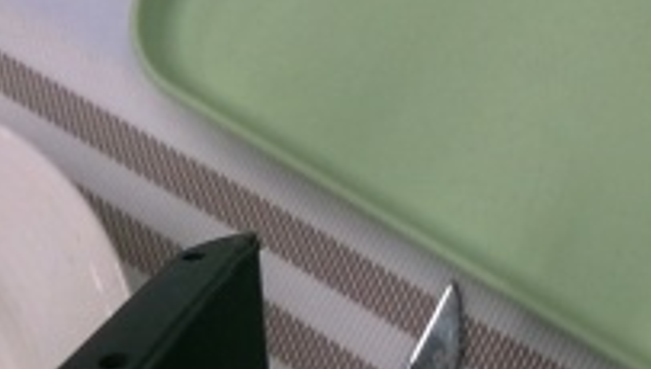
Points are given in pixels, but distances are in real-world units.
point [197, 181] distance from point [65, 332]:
5.7 centimetres
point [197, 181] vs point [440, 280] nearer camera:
Point [440, 280]
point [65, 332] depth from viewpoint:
18.1 centimetres
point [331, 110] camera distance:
20.6 centimetres
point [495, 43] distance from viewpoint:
19.9 centimetres
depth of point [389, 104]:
20.2 centimetres
